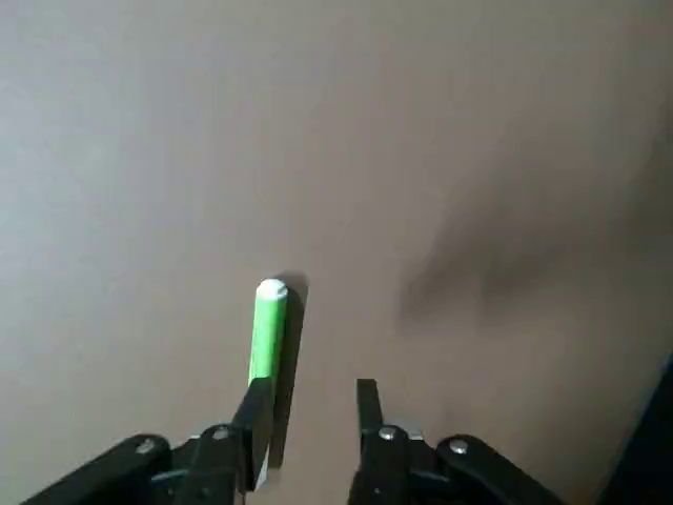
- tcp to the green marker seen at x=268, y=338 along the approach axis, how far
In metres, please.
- around 0.052 m
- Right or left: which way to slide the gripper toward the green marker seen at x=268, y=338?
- left
